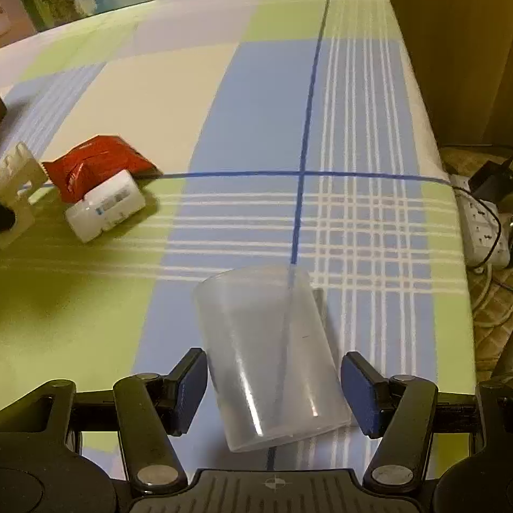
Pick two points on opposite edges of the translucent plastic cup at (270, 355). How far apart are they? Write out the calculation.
Actual size ≈ 6.6 cm
Edge pixels: (249, 267), (292, 441)
Apparent size = √((292 − 249)² + (441 − 267)²) = 179 px
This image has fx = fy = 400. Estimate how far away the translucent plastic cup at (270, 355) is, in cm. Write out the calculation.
Distance = focal length × actual size / apparent size = 400 × 6.6 / 179 = 14.7 cm
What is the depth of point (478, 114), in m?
0.677
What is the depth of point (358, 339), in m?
0.186
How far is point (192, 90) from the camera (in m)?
0.305
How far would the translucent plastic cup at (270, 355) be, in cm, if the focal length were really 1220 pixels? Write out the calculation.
Distance = focal length × actual size / apparent size = 1220 × 6.6 / 179 = 45.0 cm
